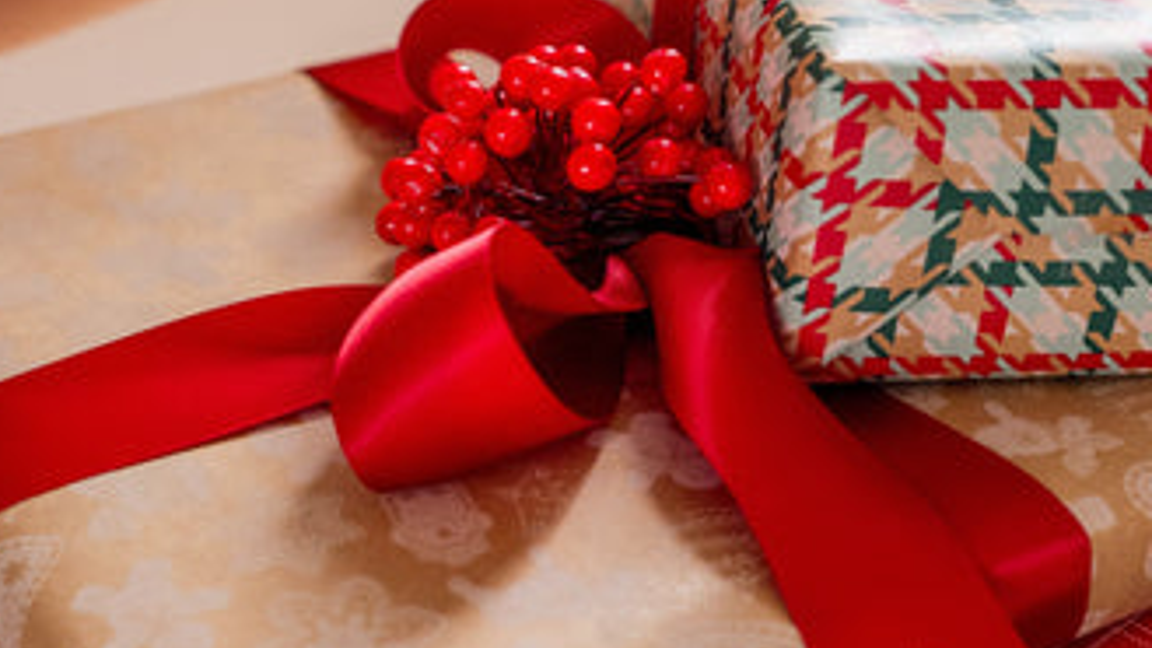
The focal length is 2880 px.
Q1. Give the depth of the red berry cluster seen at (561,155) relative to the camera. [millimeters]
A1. The distance between the lens and the red berry cluster seen at (561,155) is 695 mm.

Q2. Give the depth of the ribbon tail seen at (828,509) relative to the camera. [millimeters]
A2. The distance between the lens and the ribbon tail seen at (828,509) is 625 mm.

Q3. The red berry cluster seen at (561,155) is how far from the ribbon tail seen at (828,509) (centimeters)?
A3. Measured point to point, the ribbon tail seen at (828,509) and the red berry cluster seen at (561,155) are 12.0 cm apart.

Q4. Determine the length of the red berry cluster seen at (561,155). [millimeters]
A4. The longest visible dimension of the red berry cluster seen at (561,155) is 84 mm.

